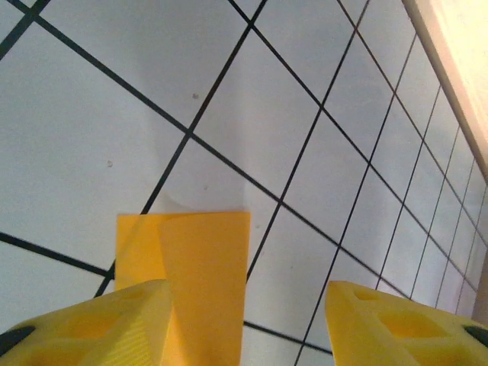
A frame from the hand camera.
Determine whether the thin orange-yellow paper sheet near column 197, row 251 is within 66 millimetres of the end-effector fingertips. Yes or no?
No
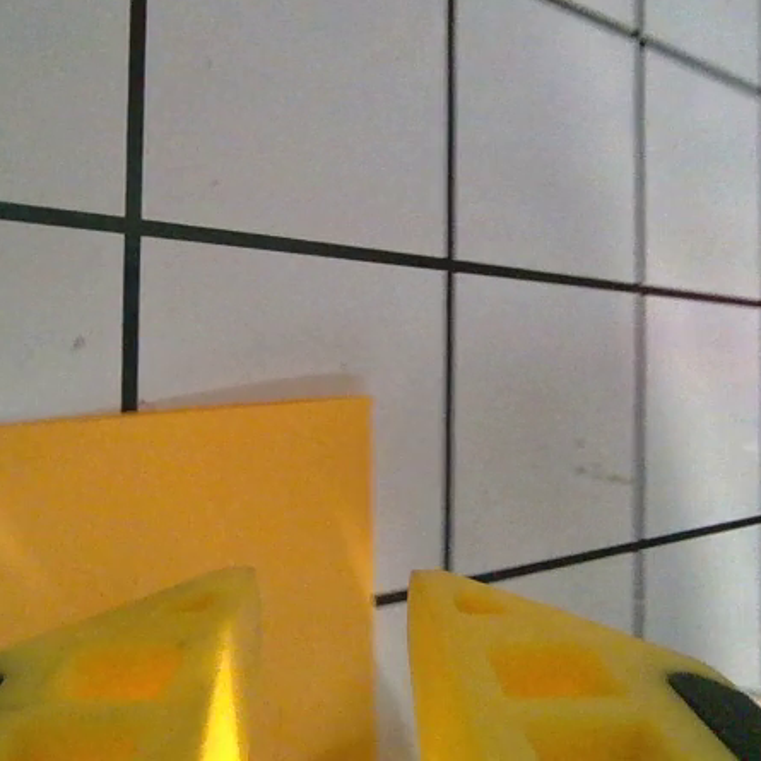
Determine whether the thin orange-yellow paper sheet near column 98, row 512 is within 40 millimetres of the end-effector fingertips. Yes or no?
No
